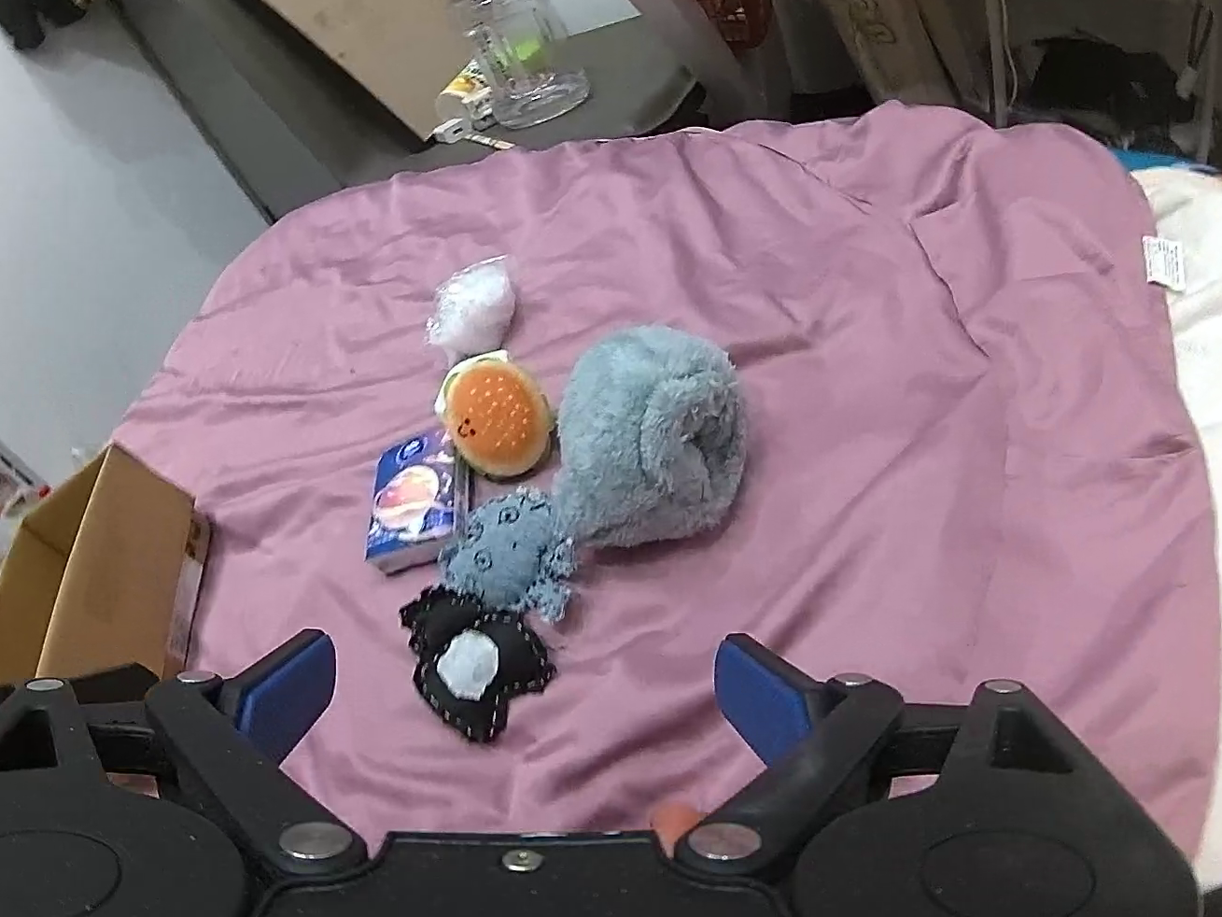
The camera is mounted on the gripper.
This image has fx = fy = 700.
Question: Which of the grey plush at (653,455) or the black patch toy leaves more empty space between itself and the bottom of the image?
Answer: the grey plush

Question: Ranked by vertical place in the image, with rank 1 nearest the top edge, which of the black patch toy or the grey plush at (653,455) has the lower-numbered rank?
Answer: the grey plush

